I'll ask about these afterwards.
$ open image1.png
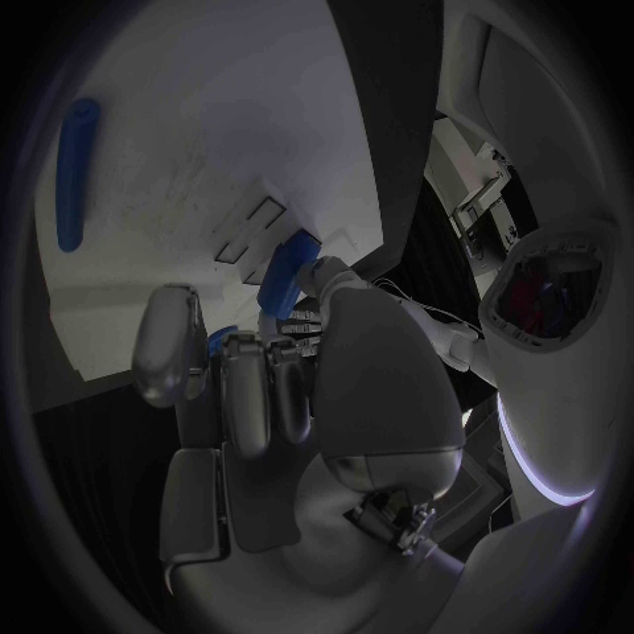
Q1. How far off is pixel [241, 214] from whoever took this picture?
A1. around 10.0 cm

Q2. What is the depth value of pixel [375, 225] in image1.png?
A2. around 23.2 cm

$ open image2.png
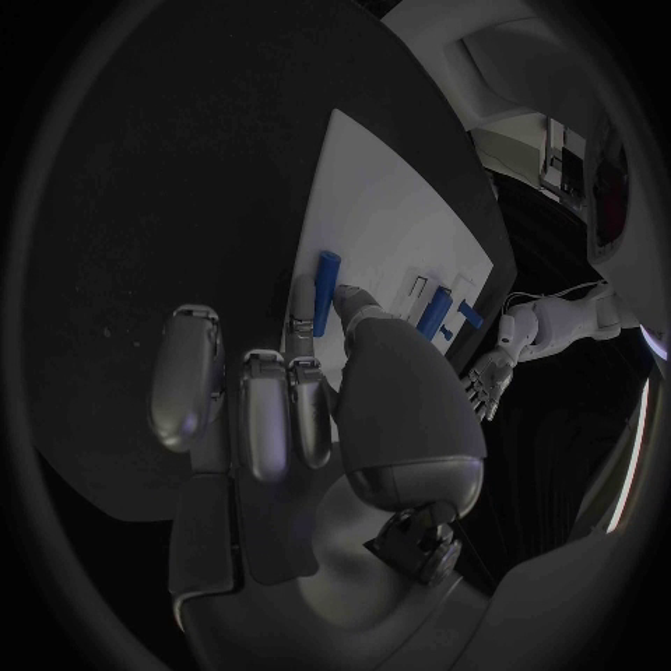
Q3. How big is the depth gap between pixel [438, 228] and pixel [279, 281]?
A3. around 4.4 cm

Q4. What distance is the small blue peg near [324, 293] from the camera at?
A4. around 13.1 cm

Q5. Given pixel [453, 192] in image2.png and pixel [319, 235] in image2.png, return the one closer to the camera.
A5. pixel [319, 235] in image2.png

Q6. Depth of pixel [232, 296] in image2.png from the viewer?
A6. around 11.3 cm

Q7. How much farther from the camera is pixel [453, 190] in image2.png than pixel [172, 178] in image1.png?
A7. 9.0 cm

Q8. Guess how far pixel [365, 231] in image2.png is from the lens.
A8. around 13.5 cm

